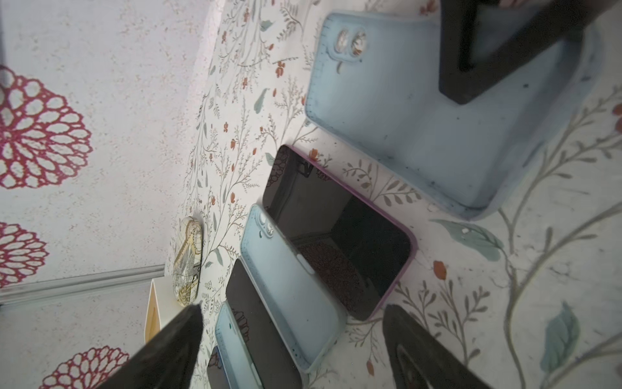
The depth gap between the spot at (202, 193) and the farther spot at (64, 350) is 7.0 centimetres.
The depth gap between the spot at (504, 318) and the farther spot at (38, 175) is 31.5 centimetres.
The depth gap between the spot at (458, 96) and the farther spot at (394, 207) is 3.9 centimetres.
From the viewpoint of this photo, the spot at (171, 177) is 54.9 centimetres away.
Between the spot at (202, 193) and the spot at (394, 207), the distance is 36.3 centimetres.
Between the spot at (504, 318) and the spot at (171, 177), the distance is 60.9 centimetres.
